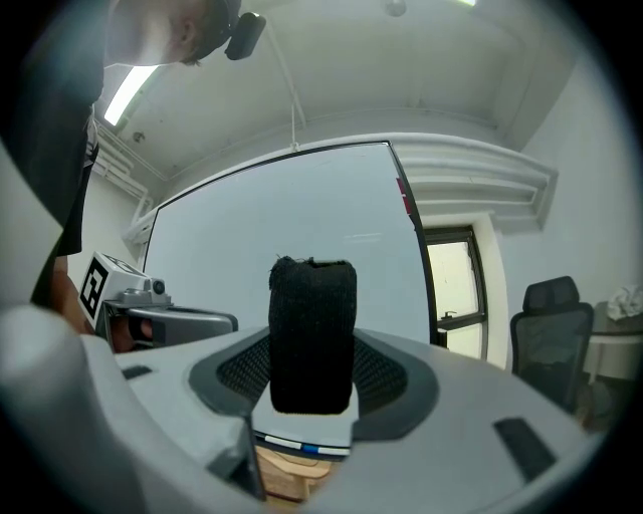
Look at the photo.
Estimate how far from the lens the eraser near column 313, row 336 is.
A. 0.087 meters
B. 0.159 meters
A. 0.087 meters
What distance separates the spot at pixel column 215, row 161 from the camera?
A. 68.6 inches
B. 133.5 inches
A. 68.6 inches
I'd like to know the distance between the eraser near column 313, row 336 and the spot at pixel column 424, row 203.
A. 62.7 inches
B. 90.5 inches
A. 62.7 inches
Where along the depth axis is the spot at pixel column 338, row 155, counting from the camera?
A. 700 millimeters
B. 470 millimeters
B. 470 millimeters
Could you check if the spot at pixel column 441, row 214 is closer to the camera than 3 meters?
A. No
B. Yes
B. Yes
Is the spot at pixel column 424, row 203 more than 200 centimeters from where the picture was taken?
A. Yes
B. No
B. No
